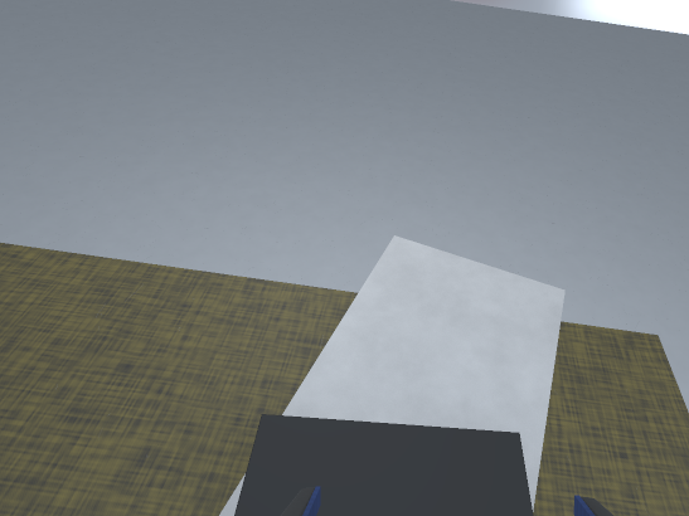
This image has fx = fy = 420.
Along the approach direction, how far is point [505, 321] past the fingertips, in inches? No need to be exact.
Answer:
Approx. 13 inches.
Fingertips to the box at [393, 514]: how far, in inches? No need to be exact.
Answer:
About 8 inches from the box at [393, 514].
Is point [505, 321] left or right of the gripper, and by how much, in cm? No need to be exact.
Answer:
Probably 9 centimeters right.
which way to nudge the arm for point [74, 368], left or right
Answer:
My answer: left.
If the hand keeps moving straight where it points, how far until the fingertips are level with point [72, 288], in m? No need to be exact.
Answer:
Close to 0.29 meters.
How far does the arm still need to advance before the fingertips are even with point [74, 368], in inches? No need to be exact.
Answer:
9 inches from the fingertips.
